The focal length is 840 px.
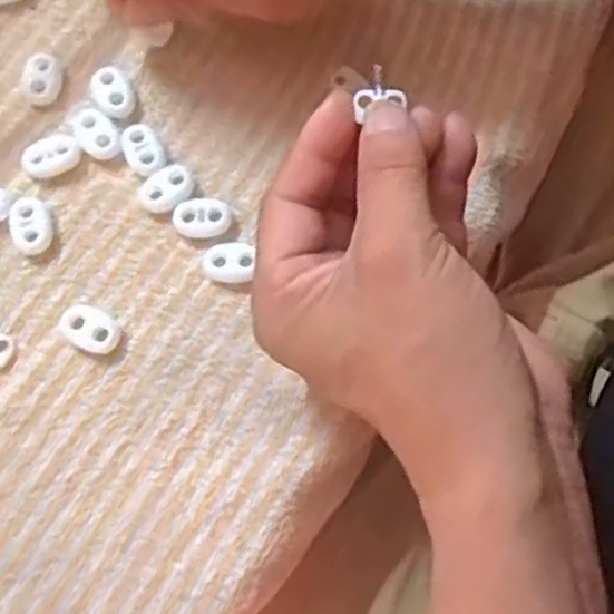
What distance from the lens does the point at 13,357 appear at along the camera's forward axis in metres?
0.322

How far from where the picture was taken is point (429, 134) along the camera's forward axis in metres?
0.280

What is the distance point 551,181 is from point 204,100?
0.609ft

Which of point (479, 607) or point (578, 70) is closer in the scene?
point (479, 607)

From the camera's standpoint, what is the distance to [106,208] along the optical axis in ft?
1.096

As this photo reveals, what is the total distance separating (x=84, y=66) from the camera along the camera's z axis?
1.142 feet

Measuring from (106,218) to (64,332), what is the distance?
1.85 inches

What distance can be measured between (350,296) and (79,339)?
11.7cm

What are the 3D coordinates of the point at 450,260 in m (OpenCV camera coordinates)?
(0.042, -0.014, 0.244)

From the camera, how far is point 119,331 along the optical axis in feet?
1.057

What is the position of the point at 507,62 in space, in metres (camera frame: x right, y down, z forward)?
(0.086, -0.105, 0.348)

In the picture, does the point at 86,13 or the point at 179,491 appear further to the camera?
the point at 86,13

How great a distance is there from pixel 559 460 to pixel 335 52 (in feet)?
0.621

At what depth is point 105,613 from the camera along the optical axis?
30.4cm

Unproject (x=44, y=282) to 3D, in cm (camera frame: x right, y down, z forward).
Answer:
(-10.0, -1.0, 32.8)

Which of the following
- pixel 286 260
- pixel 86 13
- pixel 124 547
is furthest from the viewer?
pixel 86 13

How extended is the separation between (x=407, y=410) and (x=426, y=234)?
51 mm

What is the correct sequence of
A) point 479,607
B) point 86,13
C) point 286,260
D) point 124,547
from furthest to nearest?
1. point 86,13
2. point 124,547
3. point 286,260
4. point 479,607

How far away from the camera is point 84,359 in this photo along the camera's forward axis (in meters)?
0.322

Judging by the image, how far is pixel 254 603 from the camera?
0.307 meters

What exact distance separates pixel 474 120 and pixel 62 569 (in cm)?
23.0

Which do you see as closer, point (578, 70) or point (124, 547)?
point (124, 547)

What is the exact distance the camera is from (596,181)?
41.6cm
